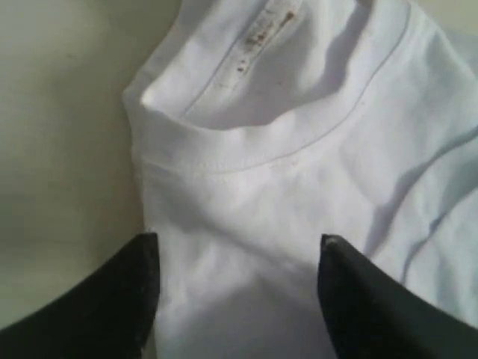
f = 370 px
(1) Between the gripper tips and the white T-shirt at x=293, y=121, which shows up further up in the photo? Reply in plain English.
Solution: The white T-shirt at x=293, y=121 is further up in the photo.
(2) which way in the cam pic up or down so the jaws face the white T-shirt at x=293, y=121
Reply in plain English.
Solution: In my own camera frame, to point at the white T-shirt I have to go up.
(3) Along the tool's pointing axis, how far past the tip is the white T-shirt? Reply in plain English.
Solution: Along where the gripper points, the separation between its tips and the white T-shirt is 5.4 cm.
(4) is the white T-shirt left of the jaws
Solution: nope
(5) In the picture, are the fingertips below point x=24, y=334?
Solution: Nope.
